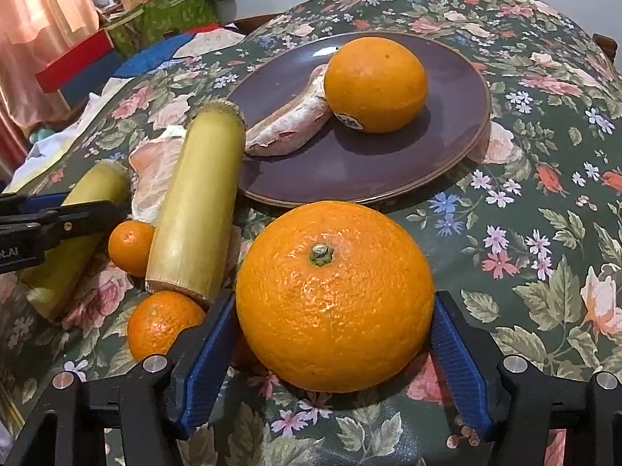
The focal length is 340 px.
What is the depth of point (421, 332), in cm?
9.7
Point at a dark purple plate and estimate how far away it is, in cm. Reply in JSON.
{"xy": [343, 164], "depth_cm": 19.8}
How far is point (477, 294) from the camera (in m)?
0.129
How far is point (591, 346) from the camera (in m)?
0.112
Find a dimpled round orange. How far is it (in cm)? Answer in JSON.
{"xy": [334, 287], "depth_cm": 8.9}
